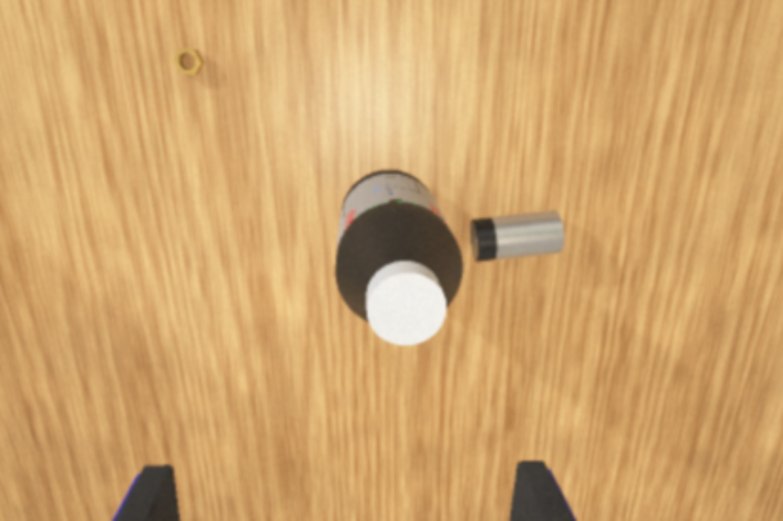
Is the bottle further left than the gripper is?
No

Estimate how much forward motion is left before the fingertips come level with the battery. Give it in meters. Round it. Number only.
0.20

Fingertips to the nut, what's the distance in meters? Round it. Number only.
0.26

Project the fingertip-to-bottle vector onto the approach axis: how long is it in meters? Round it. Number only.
0.11

